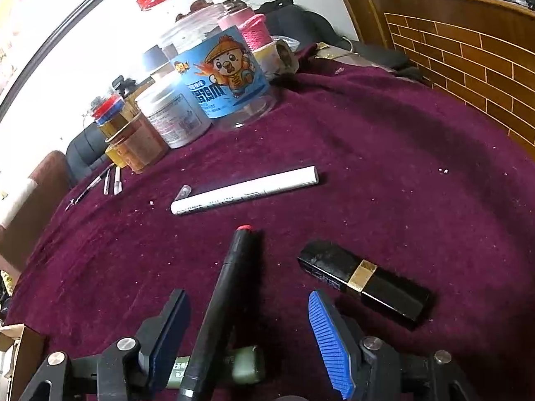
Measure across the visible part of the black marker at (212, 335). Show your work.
True size ≈ 1.7 cm
Endpoints: (199, 330), (229, 341)
Size in the image = √((229 − 199)² + (341 − 330)²) = 32 px
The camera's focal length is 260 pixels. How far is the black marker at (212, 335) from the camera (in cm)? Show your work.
Distance = focal length × true size ÷ size in the image = 260 × 1.7 ÷ 32 = 13.8 cm
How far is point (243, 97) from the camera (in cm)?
28.7
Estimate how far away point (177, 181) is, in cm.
30.3
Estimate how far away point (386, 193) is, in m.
0.153
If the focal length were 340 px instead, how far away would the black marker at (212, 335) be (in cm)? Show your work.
Distance = focal length × true size ÷ size in the image = 340 × 1.7 ÷ 32 = 18.1 cm
